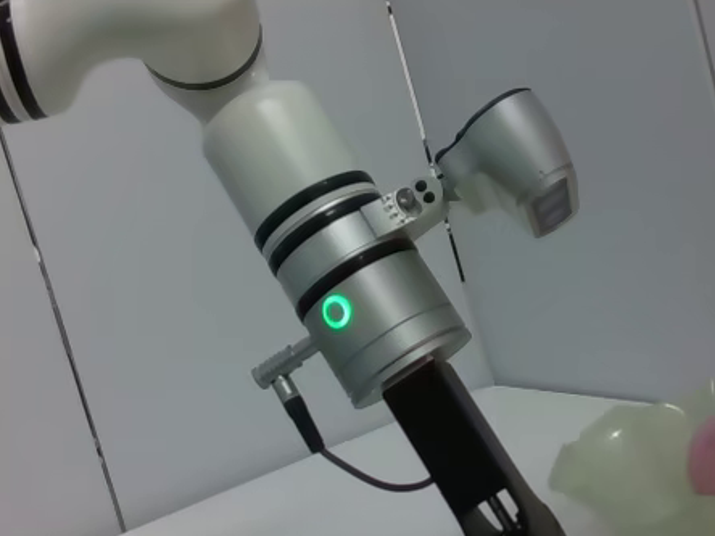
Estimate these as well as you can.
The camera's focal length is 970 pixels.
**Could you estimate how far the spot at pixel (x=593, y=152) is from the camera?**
784 millimeters.

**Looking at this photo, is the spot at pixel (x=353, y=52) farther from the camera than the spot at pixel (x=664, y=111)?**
Yes.

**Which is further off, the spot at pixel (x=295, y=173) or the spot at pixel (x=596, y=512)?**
The spot at pixel (x=596, y=512).

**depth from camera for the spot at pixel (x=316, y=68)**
970 millimeters.

